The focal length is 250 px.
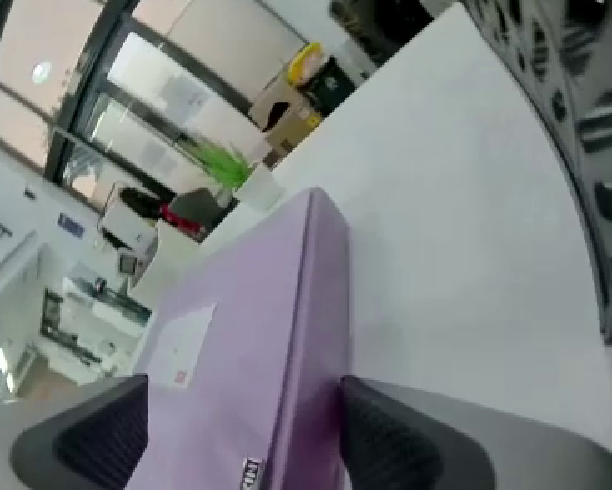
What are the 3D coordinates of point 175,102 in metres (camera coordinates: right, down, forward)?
(-1.419, -1.696, 2.451)

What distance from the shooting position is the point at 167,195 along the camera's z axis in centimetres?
312.2

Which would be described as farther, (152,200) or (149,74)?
(152,200)

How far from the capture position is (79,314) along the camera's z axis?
325.9cm

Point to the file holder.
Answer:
(556, 22)

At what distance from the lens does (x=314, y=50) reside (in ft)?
6.338

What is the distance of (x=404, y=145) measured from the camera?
0.184 metres

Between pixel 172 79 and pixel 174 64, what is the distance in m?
0.171

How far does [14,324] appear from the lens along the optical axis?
272.0cm

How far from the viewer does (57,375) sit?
448.2 centimetres

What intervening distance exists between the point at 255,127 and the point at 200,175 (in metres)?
0.947

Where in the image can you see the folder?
[254,325]

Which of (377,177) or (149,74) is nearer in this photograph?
(377,177)

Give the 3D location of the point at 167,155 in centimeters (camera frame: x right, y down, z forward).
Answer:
(-170.1, -117.1, 278.8)

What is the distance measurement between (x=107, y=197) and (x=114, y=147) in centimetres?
81.8

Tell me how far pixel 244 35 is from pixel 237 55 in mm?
228

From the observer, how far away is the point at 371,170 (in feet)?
0.660

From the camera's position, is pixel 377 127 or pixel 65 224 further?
pixel 65 224

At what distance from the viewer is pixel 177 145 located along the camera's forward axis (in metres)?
2.750
